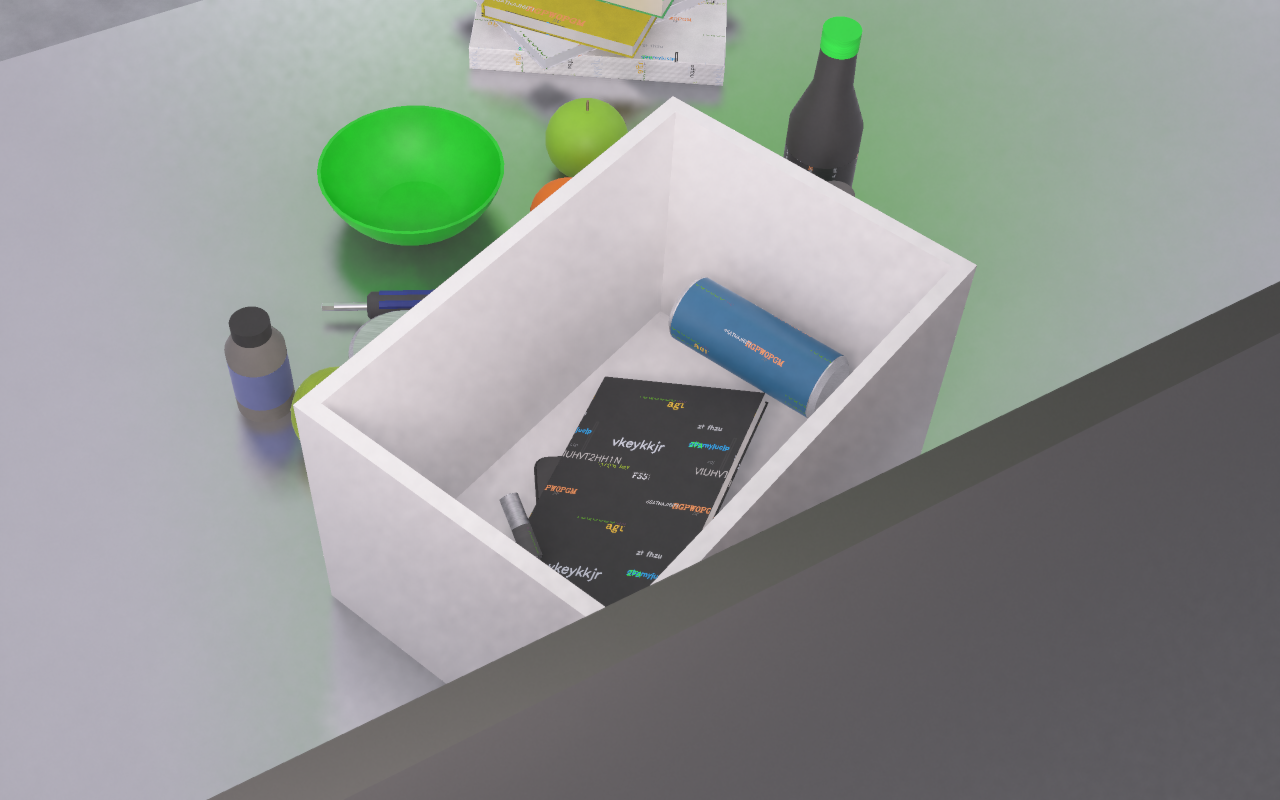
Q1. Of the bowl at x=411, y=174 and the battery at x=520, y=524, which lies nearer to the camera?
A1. the battery

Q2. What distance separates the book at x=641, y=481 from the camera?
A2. approximately 1.17 meters

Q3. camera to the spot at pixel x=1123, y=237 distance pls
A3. approximately 1.42 meters

